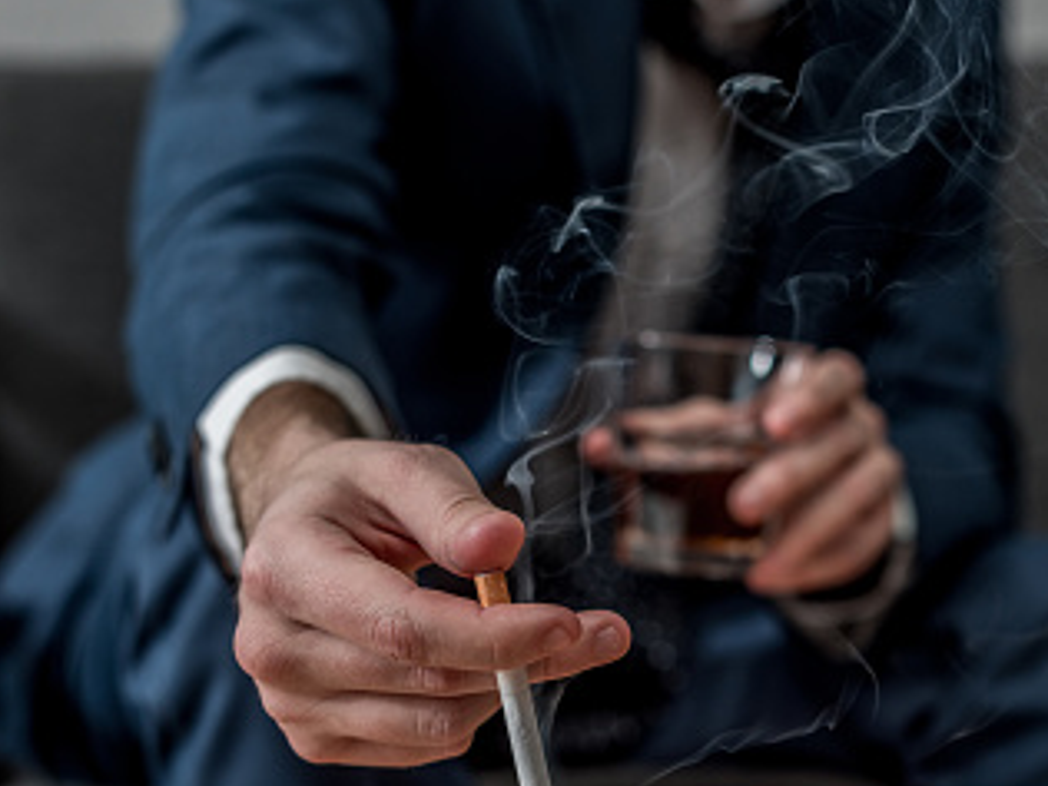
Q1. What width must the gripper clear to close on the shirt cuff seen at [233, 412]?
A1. About 62 millimeters

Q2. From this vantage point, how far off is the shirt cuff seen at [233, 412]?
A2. About 880 millimeters

